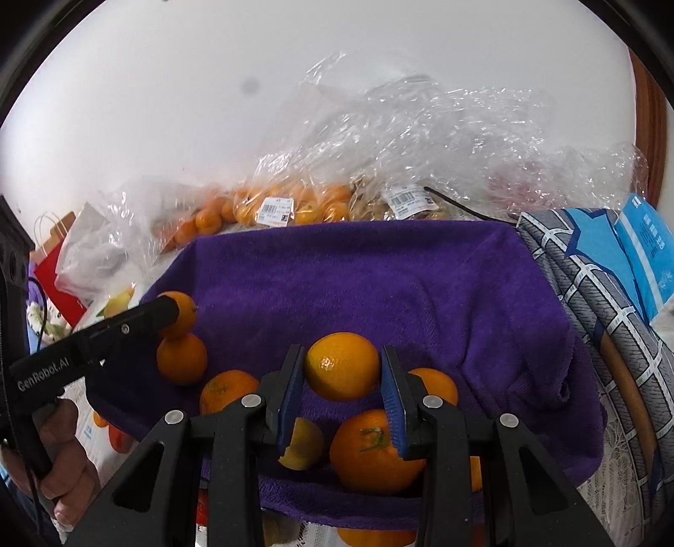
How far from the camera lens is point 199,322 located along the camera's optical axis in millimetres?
205

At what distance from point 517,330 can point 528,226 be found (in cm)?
9.2

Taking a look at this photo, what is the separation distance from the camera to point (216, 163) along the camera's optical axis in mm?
375

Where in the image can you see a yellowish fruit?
(301, 448)

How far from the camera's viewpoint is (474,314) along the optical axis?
0.163 m

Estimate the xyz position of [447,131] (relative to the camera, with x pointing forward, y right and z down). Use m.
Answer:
(0.264, 0.132, -0.195)

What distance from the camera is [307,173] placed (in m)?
0.313

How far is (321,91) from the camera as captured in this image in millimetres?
285

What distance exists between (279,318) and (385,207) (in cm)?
15.3

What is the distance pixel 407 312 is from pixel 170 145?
19.73 inches

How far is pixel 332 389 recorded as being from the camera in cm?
10.4

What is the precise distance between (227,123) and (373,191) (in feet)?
0.905

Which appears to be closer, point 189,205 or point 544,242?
point 544,242

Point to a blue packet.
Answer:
(645, 248)

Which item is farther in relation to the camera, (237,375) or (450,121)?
(450,121)

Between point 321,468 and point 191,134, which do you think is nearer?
point 321,468

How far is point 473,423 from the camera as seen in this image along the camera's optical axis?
68mm

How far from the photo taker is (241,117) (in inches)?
12.63

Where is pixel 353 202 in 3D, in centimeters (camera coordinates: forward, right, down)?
(28.4, 1.3, -9.6)
